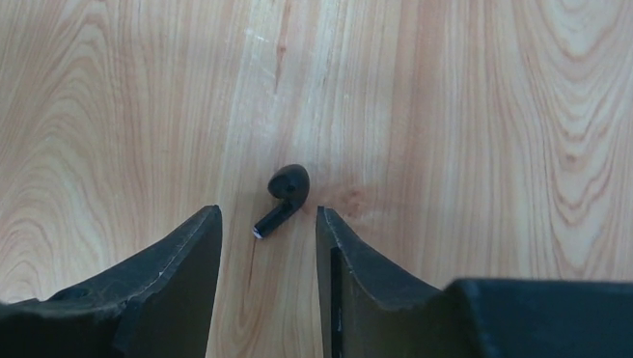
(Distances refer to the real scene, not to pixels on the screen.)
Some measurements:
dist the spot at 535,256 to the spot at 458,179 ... 4.3 cm.
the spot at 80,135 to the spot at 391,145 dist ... 12.8 cm.
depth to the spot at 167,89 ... 16.7 cm.
